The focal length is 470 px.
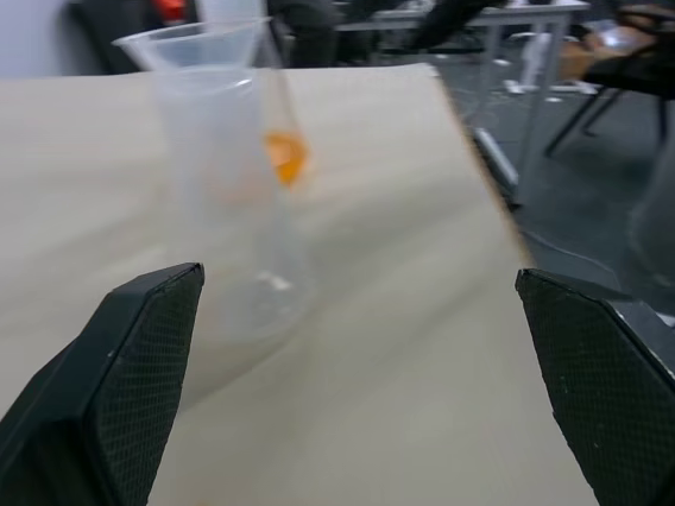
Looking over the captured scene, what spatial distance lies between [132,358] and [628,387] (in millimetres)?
71

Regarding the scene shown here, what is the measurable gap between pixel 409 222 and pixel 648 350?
25.7cm

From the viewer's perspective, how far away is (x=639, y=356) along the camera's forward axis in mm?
65

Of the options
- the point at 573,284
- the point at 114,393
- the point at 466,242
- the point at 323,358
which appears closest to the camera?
the point at 114,393

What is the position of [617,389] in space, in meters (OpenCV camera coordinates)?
(0.041, 0.020, 0.069)

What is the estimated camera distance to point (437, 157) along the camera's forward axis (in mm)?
414

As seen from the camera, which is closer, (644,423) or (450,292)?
(644,423)

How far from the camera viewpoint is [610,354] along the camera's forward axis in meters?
0.070

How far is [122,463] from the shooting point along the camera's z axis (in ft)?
0.207

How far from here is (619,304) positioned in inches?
2.87

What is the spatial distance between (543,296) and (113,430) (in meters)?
0.078

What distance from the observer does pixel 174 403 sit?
0.082m

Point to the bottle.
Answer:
(227, 193)

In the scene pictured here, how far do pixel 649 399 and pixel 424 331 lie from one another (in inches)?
6.61

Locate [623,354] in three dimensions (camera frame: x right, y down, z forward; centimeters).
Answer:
(4.1, 1.5, 6.8)

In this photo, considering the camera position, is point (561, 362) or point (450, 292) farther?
point (450, 292)

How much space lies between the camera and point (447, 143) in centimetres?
44.2

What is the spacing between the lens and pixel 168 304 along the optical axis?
80 mm
